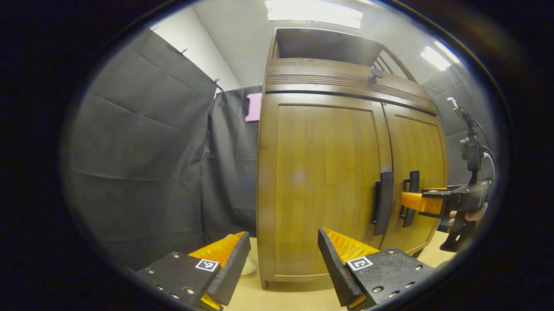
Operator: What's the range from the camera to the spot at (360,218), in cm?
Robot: 18.6
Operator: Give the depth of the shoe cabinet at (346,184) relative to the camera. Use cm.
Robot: 19.9
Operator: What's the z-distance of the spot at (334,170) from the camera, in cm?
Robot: 20.4
